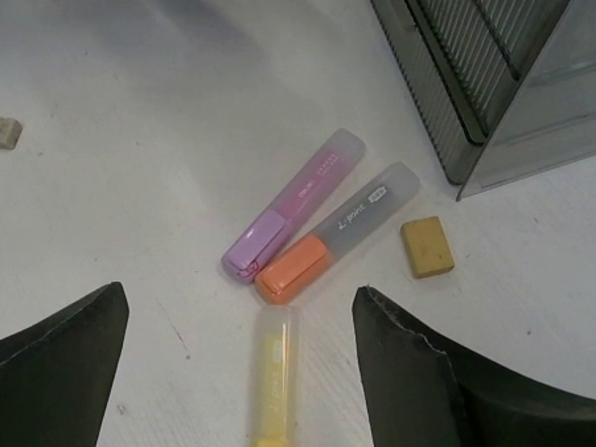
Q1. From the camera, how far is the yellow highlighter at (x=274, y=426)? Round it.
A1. 11 inches

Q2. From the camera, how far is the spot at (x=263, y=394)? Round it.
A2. 11 inches

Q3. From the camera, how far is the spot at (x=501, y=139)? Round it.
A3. 11 inches

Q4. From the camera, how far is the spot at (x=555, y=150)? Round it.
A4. 12 inches

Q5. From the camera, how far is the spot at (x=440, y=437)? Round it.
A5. 3 inches

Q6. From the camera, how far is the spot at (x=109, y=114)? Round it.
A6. 14 inches

